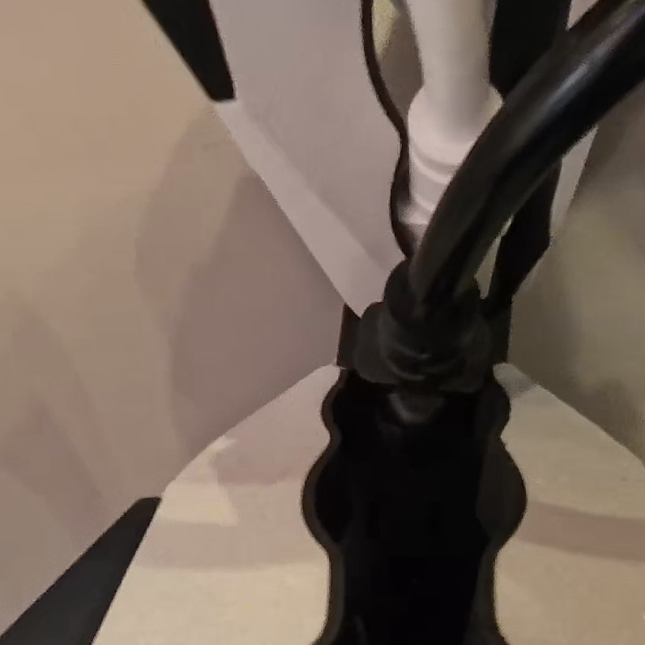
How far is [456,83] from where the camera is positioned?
94mm

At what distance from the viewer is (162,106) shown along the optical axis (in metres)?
0.207

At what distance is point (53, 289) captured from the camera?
0.636 ft

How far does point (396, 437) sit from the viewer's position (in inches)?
4.71

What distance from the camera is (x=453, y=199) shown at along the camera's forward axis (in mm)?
79

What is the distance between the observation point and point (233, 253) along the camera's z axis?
0.189 metres

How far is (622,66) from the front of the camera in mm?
63
